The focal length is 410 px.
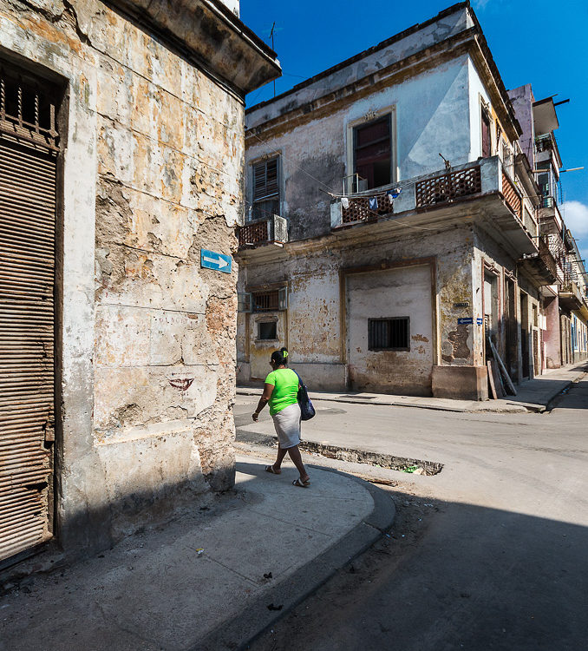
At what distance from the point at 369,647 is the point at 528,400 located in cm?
1058

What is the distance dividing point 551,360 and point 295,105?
23518mm

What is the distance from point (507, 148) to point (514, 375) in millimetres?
8222

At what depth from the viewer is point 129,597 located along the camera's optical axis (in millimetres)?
2307

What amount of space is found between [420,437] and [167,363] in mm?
4854

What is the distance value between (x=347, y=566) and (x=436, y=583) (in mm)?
576

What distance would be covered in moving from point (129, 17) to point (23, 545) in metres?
3.80

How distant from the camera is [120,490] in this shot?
9.66ft

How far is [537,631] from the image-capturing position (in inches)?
84.7

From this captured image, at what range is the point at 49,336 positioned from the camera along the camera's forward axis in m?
2.74

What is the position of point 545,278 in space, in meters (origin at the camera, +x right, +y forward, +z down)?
(11.86, 19.52, -2.23)

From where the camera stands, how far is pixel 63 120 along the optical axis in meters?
2.80

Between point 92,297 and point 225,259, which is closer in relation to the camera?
point 92,297

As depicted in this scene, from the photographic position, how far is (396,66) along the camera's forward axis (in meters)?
12.3

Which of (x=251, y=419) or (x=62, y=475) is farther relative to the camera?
(x=251, y=419)

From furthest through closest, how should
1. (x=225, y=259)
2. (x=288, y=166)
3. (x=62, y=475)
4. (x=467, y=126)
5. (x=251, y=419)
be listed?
1. (x=288, y=166)
2. (x=467, y=126)
3. (x=251, y=419)
4. (x=225, y=259)
5. (x=62, y=475)

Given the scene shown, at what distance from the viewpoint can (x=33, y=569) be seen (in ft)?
8.16

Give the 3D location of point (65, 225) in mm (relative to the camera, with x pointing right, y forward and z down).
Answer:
(-1526, 2760, -669)

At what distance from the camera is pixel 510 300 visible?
50.8 feet

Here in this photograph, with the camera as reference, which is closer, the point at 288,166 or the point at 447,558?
the point at 447,558

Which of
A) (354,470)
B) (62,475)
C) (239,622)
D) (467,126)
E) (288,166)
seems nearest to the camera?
(239,622)

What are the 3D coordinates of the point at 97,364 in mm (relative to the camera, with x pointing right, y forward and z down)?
(-1387, 2918, 279)

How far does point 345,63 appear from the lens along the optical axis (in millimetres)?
13891
